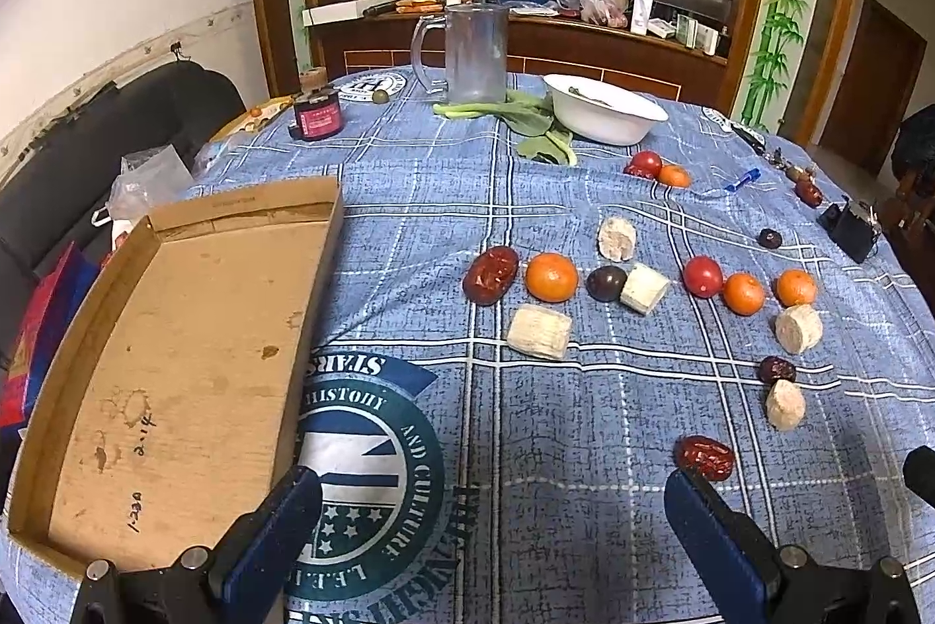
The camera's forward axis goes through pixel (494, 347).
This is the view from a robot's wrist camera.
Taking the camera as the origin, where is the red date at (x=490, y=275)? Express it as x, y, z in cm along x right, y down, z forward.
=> (-0.2, -4.4, 23.9)
